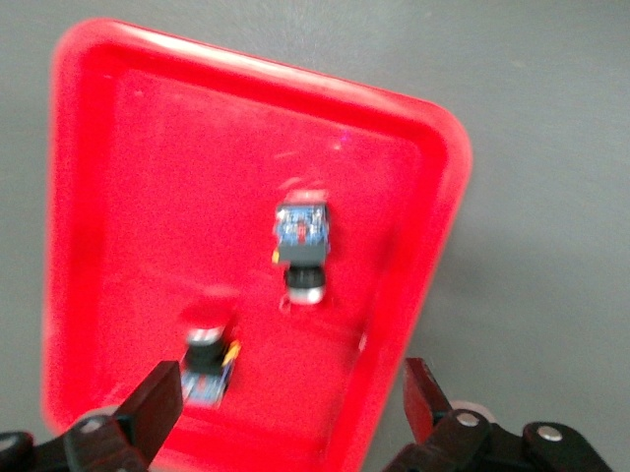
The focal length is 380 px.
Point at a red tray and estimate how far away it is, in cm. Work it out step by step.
Position in the image: (413, 187)
Edge pixels: (48, 219), (417, 315)
Span in pixels = sqrt((417 - 48)**2 + (315 - 219)**2) = 381 px
Real span ~ 26.6 cm
Distance = focal length * real span / span in pixels = 380 * 26.6 / 381 = 26.5 cm
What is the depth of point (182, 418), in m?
0.331
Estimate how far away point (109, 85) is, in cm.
25.2
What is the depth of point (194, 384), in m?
0.286
